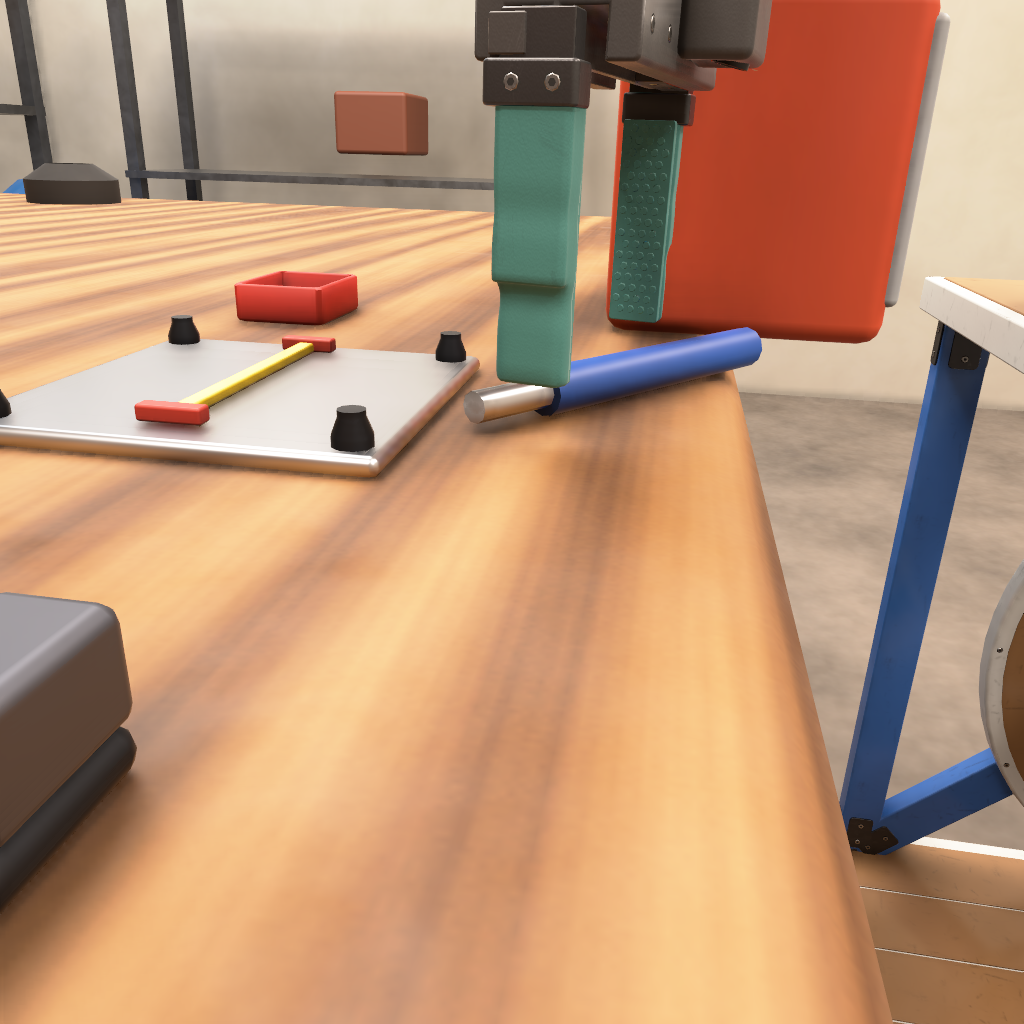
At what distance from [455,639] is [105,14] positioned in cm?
443.1

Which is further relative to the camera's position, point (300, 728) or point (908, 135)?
point (908, 135)

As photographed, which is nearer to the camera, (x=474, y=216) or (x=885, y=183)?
(x=885, y=183)

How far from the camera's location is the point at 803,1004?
9.2 centimetres

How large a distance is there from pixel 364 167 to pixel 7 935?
3.962 m

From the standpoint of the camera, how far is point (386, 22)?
3.495 metres

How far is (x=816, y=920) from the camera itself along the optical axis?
0.338 feet

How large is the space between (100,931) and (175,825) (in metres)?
0.017

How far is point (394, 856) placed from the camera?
0.107m

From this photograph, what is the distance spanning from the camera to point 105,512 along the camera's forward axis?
20.5 centimetres

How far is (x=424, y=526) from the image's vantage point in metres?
0.202

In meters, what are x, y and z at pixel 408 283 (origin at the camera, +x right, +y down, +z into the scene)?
(-0.067, -0.147, 0.567)

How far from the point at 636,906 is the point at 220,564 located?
11.4cm

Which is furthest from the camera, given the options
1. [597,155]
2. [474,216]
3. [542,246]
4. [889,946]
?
[597,155]

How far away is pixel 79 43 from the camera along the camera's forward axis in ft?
12.253

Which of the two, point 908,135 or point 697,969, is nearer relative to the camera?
point 697,969

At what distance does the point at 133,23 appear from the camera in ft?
12.027

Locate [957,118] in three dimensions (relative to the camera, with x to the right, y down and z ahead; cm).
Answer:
(165.9, -146.5, 327.4)

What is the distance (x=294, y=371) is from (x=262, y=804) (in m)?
0.220

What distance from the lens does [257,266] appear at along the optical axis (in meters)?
0.627

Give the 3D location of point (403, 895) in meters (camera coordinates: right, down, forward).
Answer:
(-0.013, 0.044, 0.102)

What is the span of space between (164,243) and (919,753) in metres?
1.397

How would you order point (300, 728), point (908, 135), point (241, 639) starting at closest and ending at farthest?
point (300, 728) < point (241, 639) < point (908, 135)
